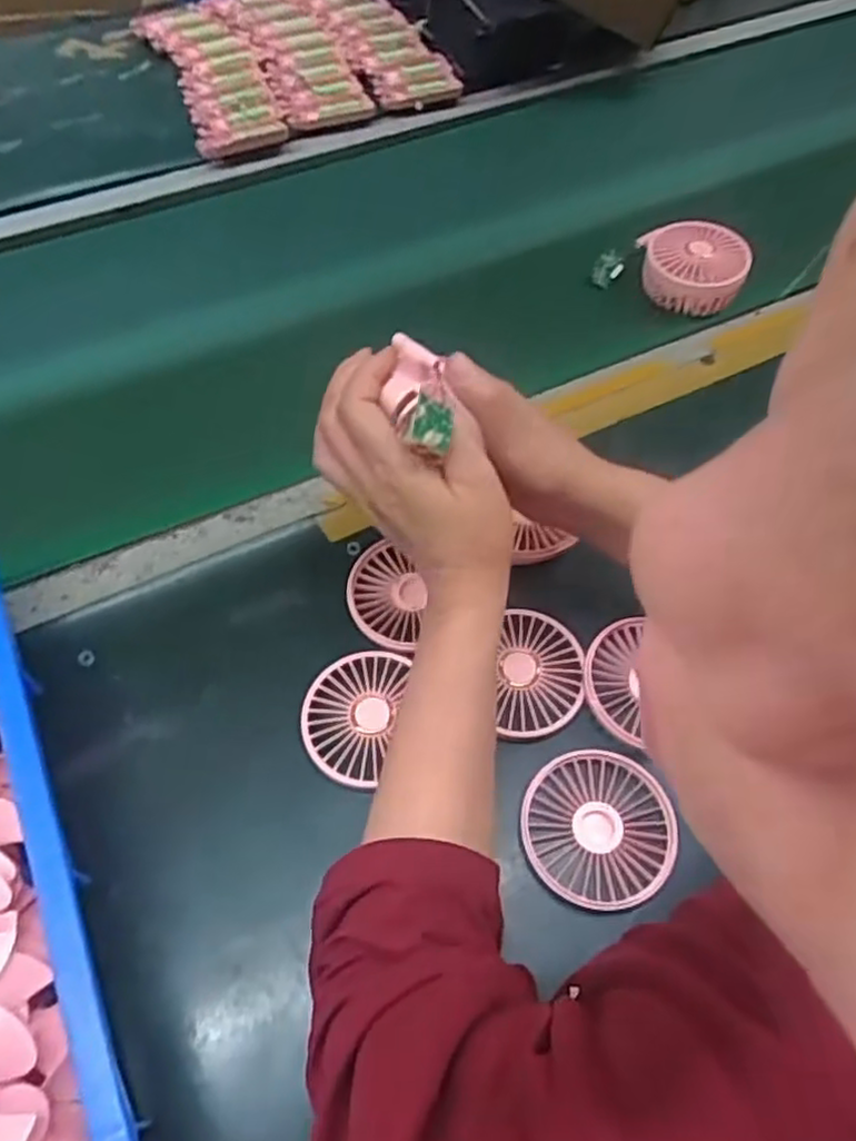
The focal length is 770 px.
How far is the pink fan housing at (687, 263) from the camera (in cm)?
69.0
